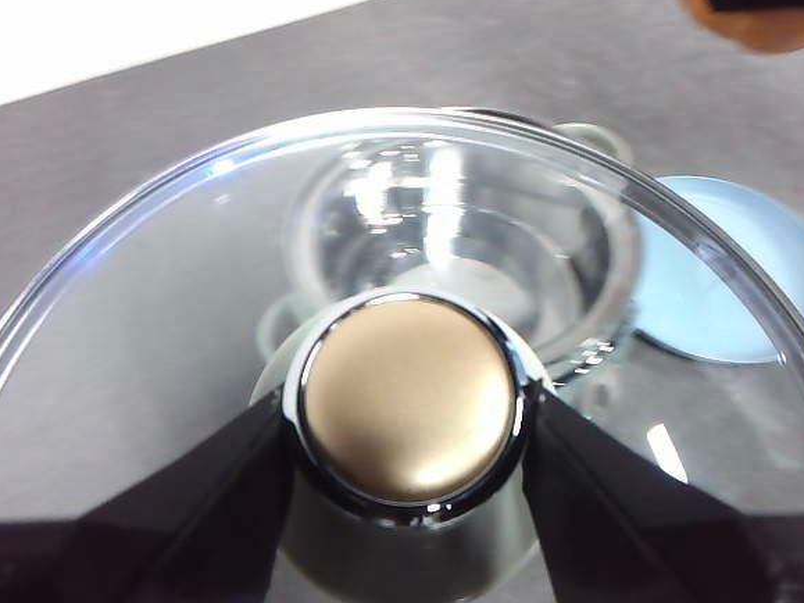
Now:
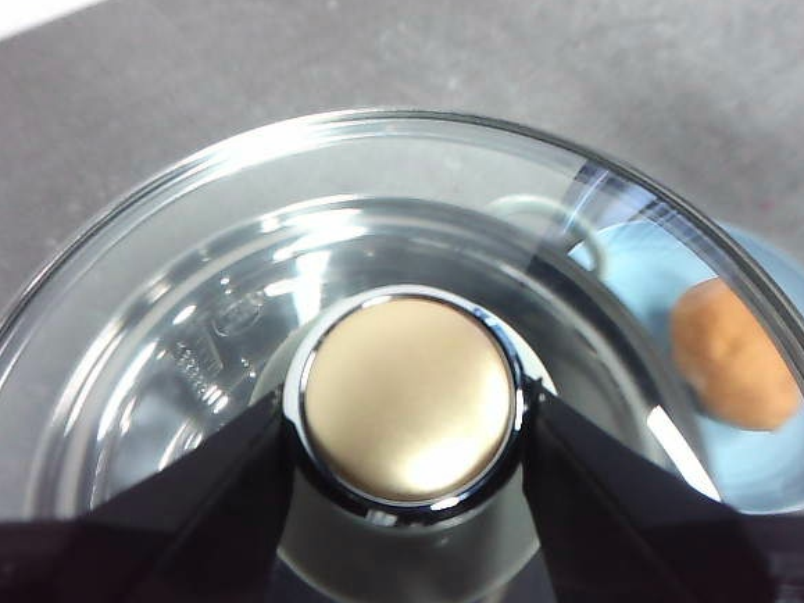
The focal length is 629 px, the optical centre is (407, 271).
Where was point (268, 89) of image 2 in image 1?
[436, 73]
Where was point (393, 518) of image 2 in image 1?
moved
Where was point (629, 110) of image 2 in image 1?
[707, 113]
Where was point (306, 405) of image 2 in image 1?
moved
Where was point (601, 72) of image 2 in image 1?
[692, 86]
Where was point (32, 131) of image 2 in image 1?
[282, 83]
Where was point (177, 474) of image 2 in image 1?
on the gripper
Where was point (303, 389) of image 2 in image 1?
moved
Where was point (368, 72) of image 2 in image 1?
[509, 69]
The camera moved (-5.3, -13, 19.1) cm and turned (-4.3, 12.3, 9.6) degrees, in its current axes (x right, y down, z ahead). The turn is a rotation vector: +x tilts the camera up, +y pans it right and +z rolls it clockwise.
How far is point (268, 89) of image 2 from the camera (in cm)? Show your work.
Same point in image 1: (436, 73)
Lens distortion: small
Without the rotation = (436, 73) rotated by (4.3, -12.3, -9.6) degrees = (260, 25)
Shift in y = 25 - 89 = -64 px
Pixels from centre = 25 - 271 = -246 px
Depth = (focal length * move down - pixels from centre * move ahead) / shift = (629 * (-13) - (-246) * 19.1) / (-64) = (-8177 - (-4698.6)) / (-64) = -3478.4 / (-64) = 54.4 cm
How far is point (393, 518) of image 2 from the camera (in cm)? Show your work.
Same point in image 1: it moved, so can't triangulate
Depth by eye ≈ 10.0 cm
